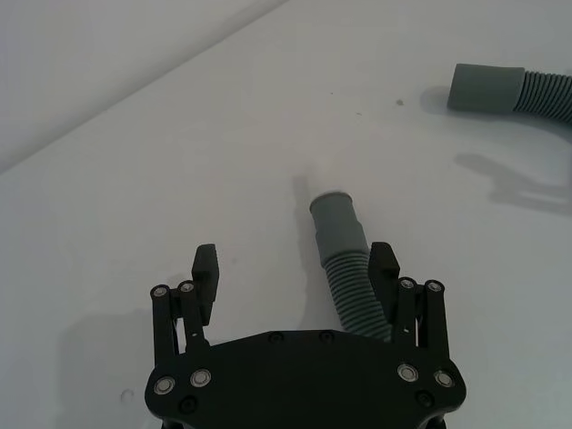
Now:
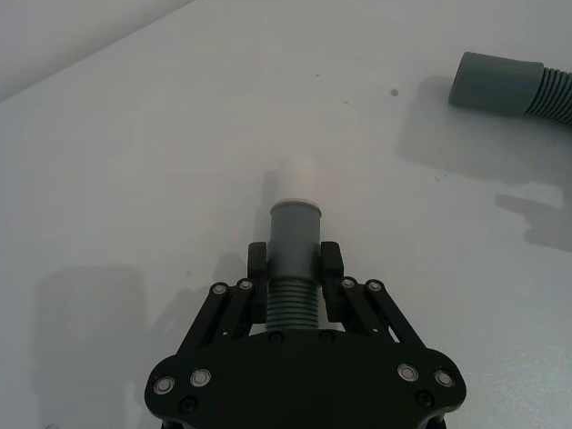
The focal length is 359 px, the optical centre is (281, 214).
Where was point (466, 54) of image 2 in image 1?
[458, 65]
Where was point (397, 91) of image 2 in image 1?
[402, 101]
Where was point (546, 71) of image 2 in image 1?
[527, 74]
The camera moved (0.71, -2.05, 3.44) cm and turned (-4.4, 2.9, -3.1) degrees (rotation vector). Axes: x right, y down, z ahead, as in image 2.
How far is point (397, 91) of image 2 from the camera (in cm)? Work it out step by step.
Match in image 1: (402, 101)
Lens distortion: small
With the camera's turn undone = (402, 101) rotated by (4.4, -2.9, 3.1) degrees = (392, 78)
Disparity in y = 78 - 91 = -13 px
Pixels from centre = 78 - 214 = -136 px
Depth = (focal length · move down - pixels from centre · move ahead) / disparity = (359 · (-2.05) - (-136) · 3.44) / (-13) = (-735.95 - (-467.84)) / (-13) = -268.11 / (-13) = 20.6 cm
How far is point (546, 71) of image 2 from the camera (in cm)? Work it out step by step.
Match in image 1: (527, 74)
Lens distortion: small
With the camera's turn undone = (527, 74) rotated by (4.4, -2.9, 3.1) degrees = (516, 60)
Disparity in x = 516 - 546 = -30 px
Pixels from centre = 516 - 281 = 235 px
Depth = (focal length · move right - pixels from centre · move ahead) / disparity = (359 · 0.71 - 235 · 3.44) / (-30) = (254.89 - 808.4) / (-30) = -553.51 / (-30) = 18.5 cm
